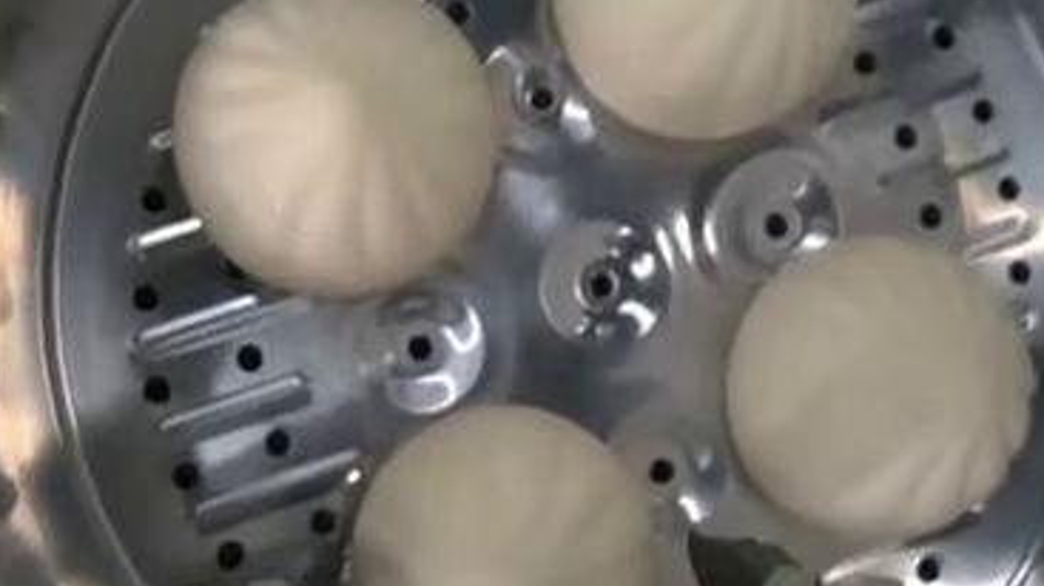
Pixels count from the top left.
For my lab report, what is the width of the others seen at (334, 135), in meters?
roughly 0.071 m
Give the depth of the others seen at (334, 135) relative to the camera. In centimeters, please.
Its depth is about 19.5 cm.
